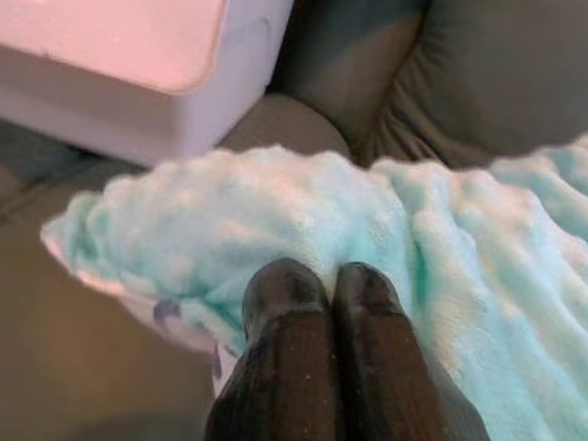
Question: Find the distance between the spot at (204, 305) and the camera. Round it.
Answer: Approx. 5 in.

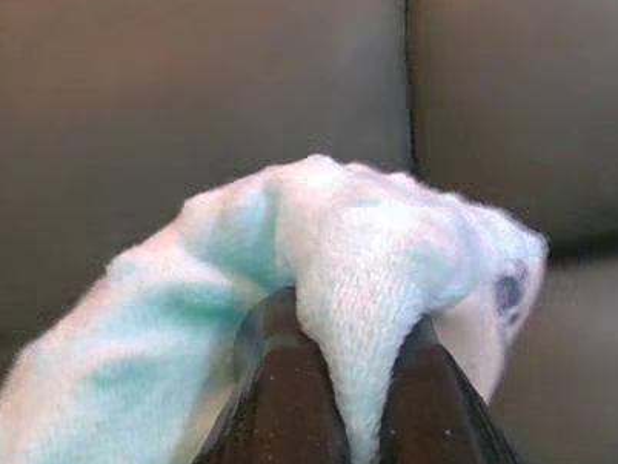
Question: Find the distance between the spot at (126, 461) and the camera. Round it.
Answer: Approx. 3 in.

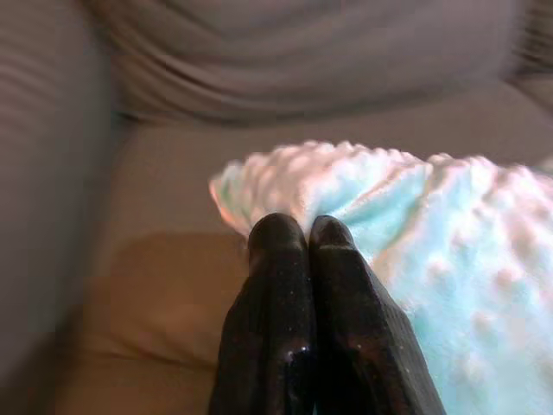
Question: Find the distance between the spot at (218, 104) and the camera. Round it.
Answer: Approx. 16 in.

